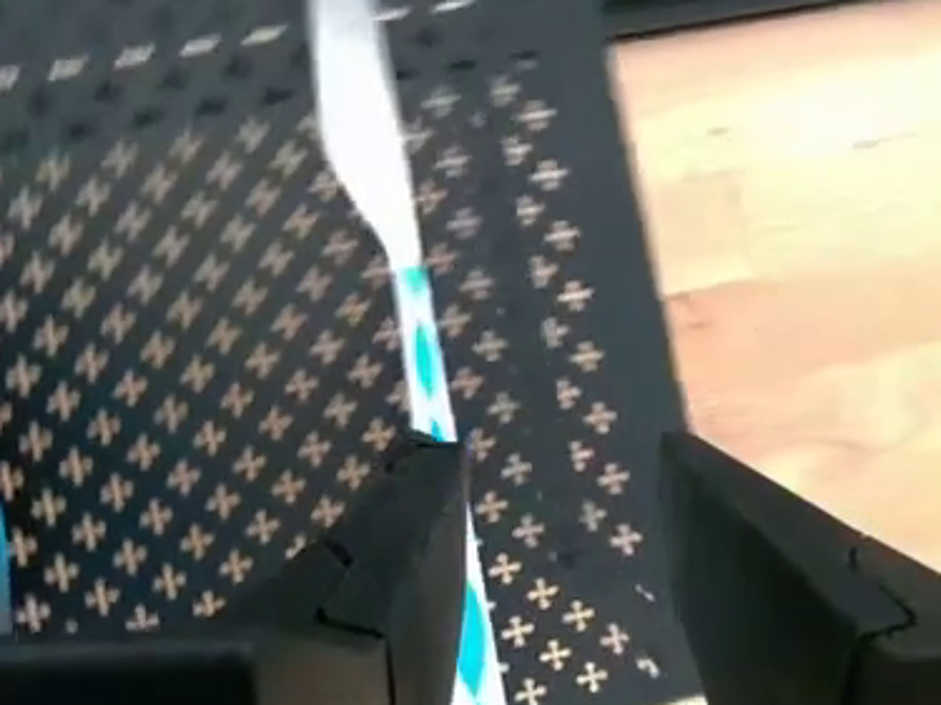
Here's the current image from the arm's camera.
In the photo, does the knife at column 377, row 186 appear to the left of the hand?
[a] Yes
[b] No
[a] Yes
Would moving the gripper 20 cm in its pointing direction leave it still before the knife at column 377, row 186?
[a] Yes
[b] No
[b] No
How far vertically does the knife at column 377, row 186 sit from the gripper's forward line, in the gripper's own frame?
1.8 cm up
